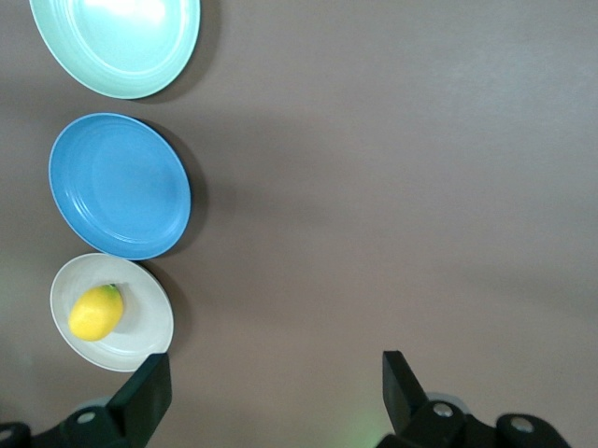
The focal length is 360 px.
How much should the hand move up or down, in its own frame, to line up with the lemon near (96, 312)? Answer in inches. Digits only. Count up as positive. -3.9
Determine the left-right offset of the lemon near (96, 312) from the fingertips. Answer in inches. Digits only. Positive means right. -10.6
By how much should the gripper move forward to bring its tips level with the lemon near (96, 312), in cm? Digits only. 32.6
